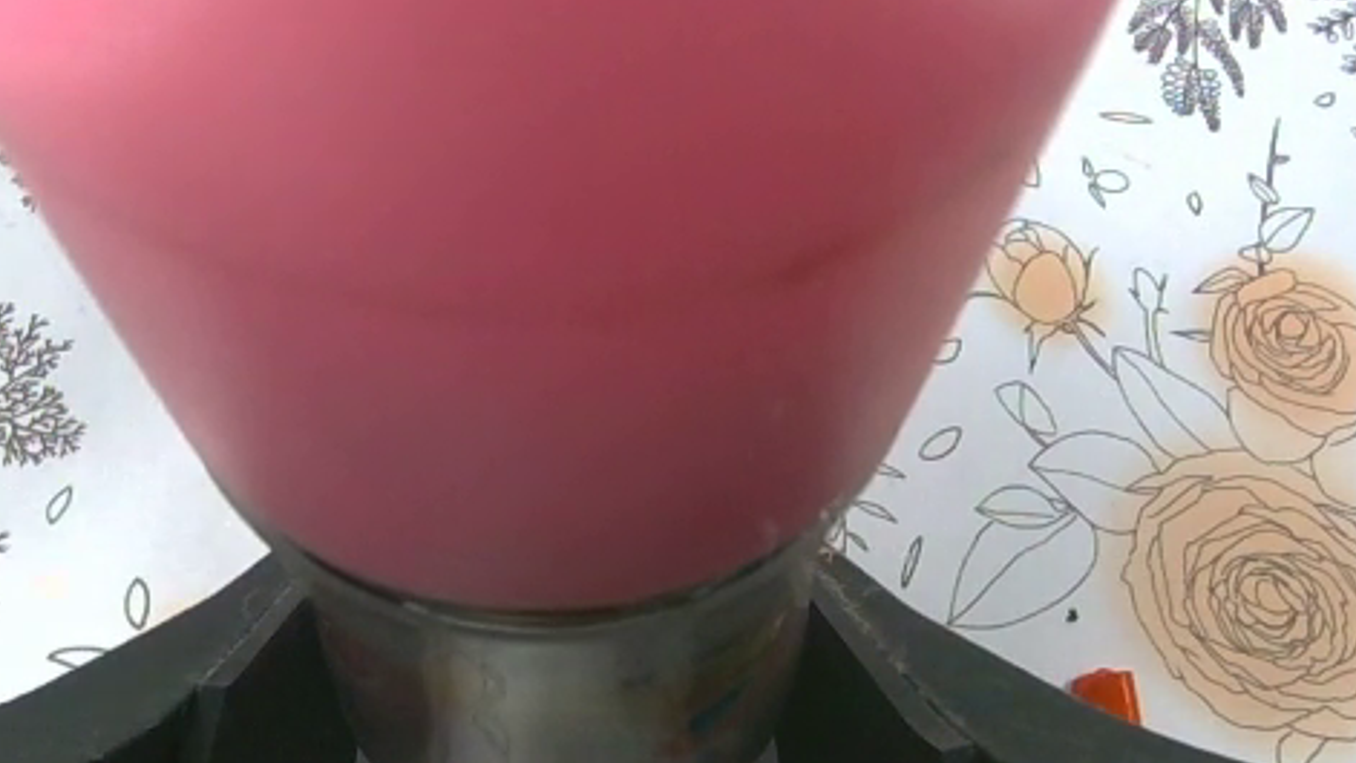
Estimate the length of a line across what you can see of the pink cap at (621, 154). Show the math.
Actual size ≈ 4.8 cm
Edge pixels: (10, 154), (1034, 154)
Size in pixels = 1034 − 10 = 1024 px
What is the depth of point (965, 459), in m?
0.161
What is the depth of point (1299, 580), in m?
0.153
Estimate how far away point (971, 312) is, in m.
0.172
